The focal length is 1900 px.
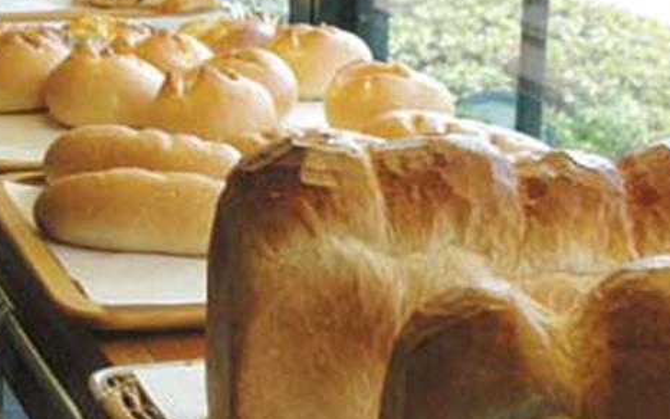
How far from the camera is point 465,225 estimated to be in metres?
0.95

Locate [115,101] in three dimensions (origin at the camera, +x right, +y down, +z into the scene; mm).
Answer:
(-198, -97, 1707)

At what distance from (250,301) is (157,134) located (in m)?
0.54

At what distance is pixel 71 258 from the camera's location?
52.8 inches

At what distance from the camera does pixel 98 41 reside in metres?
1.98

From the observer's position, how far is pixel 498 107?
2112 mm

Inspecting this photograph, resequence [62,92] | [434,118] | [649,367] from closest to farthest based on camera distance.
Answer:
1. [649,367]
2. [434,118]
3. [62,92]

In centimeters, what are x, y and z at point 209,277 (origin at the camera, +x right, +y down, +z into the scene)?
(-7, 4, 102)

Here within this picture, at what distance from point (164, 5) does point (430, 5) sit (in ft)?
1.16

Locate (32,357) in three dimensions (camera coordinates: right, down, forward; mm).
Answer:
(-193, 94, 1203)

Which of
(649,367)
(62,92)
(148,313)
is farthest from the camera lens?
(62,92)

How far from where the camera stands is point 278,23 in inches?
83.3

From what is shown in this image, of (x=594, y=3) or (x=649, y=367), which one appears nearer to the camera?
(x=649, y=367)

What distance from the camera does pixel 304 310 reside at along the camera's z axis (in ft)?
3.12

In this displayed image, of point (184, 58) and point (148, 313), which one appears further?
point (184, 58)

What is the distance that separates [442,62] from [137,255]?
0.98m

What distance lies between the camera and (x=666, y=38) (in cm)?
172

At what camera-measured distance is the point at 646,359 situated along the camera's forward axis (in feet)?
2.31

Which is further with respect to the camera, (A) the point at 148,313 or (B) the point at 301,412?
(A) the point at 148,313

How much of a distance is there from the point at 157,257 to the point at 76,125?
1.34ft

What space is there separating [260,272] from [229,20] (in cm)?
119

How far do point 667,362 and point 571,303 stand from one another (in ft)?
0.82

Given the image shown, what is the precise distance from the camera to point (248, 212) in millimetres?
955
